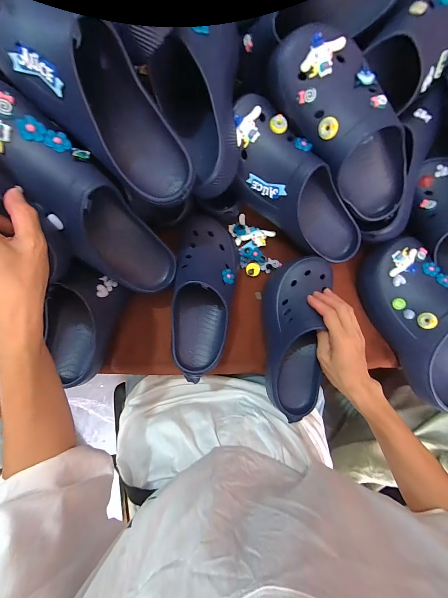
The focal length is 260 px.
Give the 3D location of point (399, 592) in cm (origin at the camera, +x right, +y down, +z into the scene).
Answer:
(12.3, 20.5, 18.1)

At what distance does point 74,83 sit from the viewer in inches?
9.73

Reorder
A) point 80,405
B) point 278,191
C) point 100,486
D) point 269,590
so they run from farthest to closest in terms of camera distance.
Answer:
1. point 80,405
2. point 278,191
3. point 100,486
4. point 269,590

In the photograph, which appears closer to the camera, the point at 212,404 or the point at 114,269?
the point at 114,269

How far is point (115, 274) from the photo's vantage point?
0.37m

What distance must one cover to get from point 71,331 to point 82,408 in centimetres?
80.1

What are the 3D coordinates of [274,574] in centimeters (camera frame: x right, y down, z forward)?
(3.2, 17.8, 16.8)

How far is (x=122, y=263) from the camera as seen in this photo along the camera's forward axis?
0.38 m

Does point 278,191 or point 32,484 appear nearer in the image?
point 32,484

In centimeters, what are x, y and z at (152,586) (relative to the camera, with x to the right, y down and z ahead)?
(-5.1, 20.3, 18.4)

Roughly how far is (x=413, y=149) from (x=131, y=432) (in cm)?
69.4

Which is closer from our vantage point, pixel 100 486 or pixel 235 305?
pixel 100 486

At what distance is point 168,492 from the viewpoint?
266mm

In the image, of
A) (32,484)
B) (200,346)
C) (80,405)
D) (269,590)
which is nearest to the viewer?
(269,590)

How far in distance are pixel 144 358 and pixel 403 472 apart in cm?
41.0

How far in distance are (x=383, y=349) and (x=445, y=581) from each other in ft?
1.10

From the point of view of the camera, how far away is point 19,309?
0.729 feet

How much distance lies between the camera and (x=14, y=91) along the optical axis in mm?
280

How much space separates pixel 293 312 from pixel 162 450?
0.31 meters

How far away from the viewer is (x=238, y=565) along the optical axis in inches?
7.05

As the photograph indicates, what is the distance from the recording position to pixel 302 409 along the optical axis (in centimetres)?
41.5

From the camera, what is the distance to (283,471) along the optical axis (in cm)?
37.4

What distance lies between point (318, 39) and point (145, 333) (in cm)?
47.2
